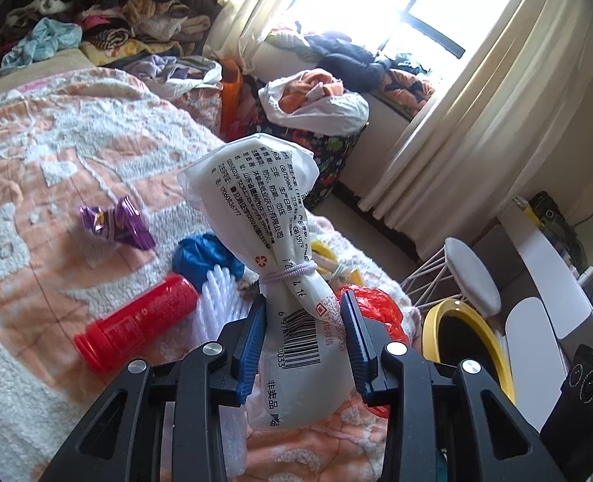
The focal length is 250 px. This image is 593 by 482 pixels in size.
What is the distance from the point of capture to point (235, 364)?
0.238ft

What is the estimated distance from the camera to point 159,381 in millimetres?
63

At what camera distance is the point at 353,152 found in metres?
1.331

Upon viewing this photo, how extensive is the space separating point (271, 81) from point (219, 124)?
44.4cm

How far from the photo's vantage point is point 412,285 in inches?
39.88

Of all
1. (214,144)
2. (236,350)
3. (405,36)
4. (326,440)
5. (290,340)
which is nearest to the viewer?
(236,350)

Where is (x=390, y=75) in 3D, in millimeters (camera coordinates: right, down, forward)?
(508, -898, 1102)

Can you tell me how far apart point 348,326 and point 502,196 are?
139.0 cm

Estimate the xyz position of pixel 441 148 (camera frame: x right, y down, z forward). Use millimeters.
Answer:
(695, -448, 1024)

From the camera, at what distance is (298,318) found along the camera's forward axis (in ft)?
0.367

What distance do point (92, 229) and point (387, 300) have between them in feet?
0.762

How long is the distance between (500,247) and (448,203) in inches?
17.36

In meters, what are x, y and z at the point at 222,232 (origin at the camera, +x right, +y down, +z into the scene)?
(-0.035, -0.004, 0.118)

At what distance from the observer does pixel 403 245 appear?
4.709 feet

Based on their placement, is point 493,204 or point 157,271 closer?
point 157,271

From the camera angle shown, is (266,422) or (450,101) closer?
(266,422)

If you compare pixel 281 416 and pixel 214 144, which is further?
pixel 214 144

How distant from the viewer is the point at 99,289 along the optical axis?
0.145 meters

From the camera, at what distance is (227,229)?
117mm

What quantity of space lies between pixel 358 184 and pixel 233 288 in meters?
1.317

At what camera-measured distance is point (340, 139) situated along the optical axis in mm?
993

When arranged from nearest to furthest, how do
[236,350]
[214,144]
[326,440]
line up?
[236,350] < [326,440] < [214,144]

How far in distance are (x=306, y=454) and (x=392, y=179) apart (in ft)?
4.042
